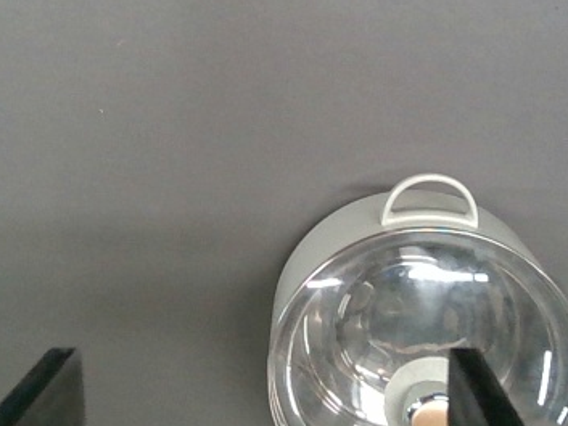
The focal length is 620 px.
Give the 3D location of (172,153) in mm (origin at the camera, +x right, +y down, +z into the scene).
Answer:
(-104, -56, 584)

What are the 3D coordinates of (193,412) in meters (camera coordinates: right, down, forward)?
(-0.090, 0.199, 0.648)

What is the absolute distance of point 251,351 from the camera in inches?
24.72

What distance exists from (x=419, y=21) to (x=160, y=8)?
9.22 inches

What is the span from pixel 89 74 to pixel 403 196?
0.31 metres

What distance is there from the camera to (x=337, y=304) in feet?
1.84

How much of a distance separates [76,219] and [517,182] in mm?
418

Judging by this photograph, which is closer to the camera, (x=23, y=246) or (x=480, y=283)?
(x=480, y=283)

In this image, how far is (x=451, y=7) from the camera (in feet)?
1.76

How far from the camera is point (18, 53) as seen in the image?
0.57m

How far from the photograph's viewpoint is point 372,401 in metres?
0.57

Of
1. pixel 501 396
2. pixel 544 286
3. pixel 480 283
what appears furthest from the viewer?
pixel 480 283

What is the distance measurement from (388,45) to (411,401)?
11.82 inches

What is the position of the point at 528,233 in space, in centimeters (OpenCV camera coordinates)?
(22.9, 1.9, 58.4)

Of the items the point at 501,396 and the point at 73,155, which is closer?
the point at 501,396

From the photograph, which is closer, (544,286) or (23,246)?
(544,286)

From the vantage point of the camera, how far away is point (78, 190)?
1.961 feet

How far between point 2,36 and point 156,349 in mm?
334

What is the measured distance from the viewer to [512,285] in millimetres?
501

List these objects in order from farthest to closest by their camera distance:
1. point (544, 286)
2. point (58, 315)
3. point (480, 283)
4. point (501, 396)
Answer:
1. point (58, 315)
2. point (480, 283)
3. point (544, 286)
4. point (501, 396)

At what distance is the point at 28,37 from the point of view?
564mm

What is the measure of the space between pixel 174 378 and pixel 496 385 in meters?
0.55

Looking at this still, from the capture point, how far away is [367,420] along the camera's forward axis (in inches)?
21.41
